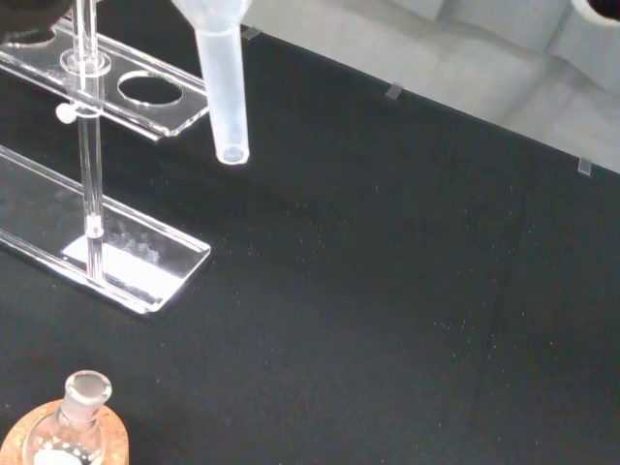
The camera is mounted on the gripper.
Can you estimate how far the flask at pixel (67, 435) is from the stand at pixel (144, 92)? Use cm. Round it. Use a full sentence. Answer: The stand at pixel (144, 92) and the flask at pixel (67, 435) are 24 centimetres apart.
please estimate depth for the stand at pixel (144, 92)
Use cm. Round it. Use a full sentence. Answer: The scene depth at the stand at pixel (144, 92) is 43 centimetres.
Would the flask at pixel (67, 435) be farther from the viewpoint than the spot at (270, 269)? Return a boolean. Answer: False
need distance the spot at (77, 313) to the spot at (299, 310)
Use cm. Round it. Use a full sentence. Answer: The straight-line distance between the spot at (77, 313) and the spot at (299, 310) is 19 centimetres.
